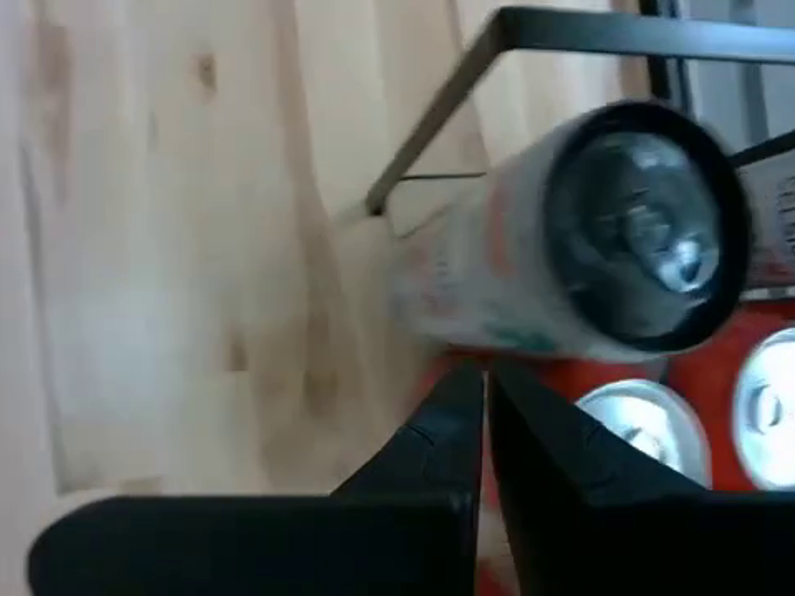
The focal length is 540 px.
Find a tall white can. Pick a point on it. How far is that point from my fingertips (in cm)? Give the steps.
Where the fingertips would meet: pixel (497, 385), depth ≈ 10.9 cm
Tall white can: pixel (582, 262), depth ≈ 10.8 cm
Forward = object depth - fingertip depth = 10.8 - 10.9 = -0.1 cm
Right of the fingertips ≈ 1.7 cm
Down from the fingertips ≈ -2.5 cm
Total distance = √(forward² + right² + down²) = √((-0.1)² + 1.7² + (-2.5)²) = 3.0 cm
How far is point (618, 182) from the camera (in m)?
0.112
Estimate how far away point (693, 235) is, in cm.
11.5
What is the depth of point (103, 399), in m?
0.250
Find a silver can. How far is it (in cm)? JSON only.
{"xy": [643, 413], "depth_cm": 14.9}
